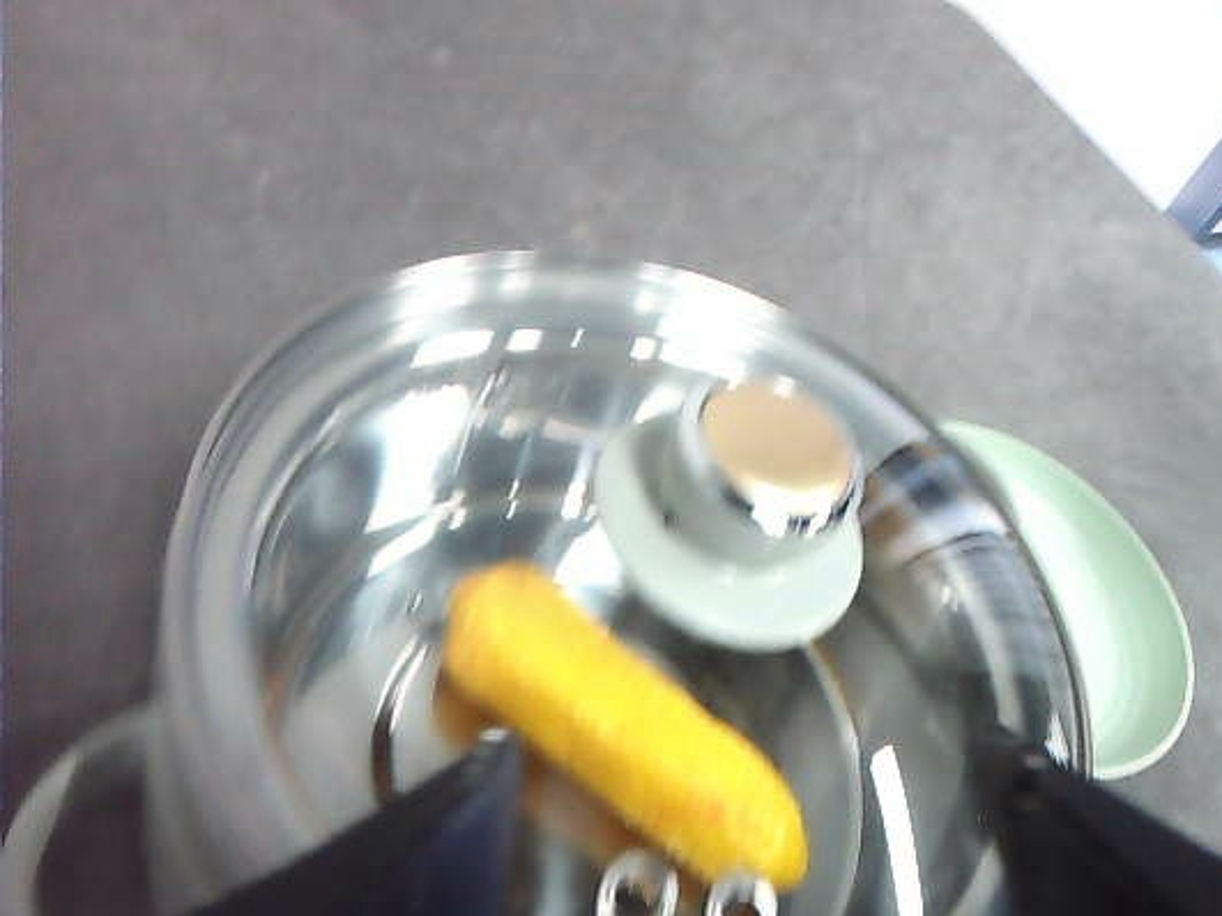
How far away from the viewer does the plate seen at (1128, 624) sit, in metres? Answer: Around 0.549 m.
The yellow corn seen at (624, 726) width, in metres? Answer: It measures about 0.039 m.
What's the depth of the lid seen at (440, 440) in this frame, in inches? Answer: 12.1 in, roughly.
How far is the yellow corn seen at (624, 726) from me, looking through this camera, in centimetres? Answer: Depth: 28.5 cm.
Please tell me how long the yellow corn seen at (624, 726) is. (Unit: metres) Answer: Somewhere around 0.128 m.
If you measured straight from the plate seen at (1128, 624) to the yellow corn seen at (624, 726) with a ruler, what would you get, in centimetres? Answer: Around 35.1 cm.
